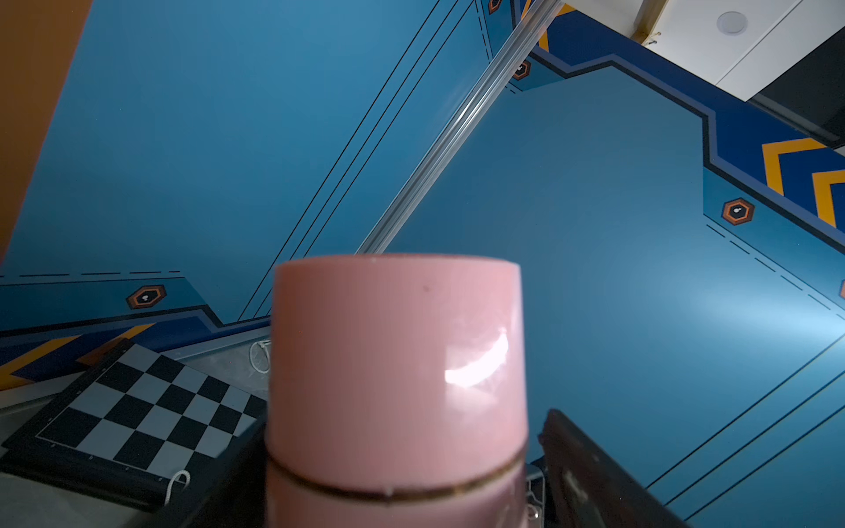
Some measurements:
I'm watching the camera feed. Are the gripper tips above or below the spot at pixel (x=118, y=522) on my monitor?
above

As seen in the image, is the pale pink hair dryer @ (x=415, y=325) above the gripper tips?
yes

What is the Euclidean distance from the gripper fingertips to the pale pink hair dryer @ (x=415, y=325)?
2.0 inches

